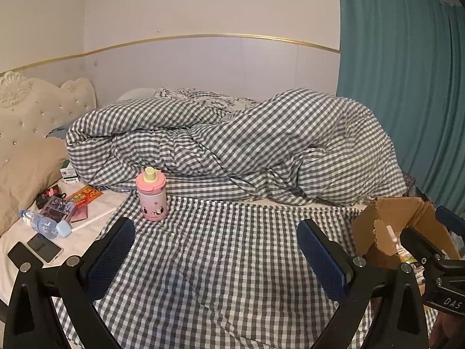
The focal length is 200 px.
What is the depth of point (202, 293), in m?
0.359
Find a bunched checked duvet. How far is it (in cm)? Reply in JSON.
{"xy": [239, 142], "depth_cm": 54.0}
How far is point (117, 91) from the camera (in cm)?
142.6
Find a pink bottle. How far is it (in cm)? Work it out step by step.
Pixel: (152, 197)
Edge pixels: (138, 195), (166, 193)
Size in the image = sqrt((166 - 138)^2 + (195 - 193)^2) = 28 px
Physical size ≈ 7.8 cm
Distance = focal length * physical size / size in the image = 200 * 7.8 / 28 = 55.7 cm
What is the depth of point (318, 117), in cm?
51.1
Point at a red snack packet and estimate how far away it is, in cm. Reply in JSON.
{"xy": [84, 194], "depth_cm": 62.0}
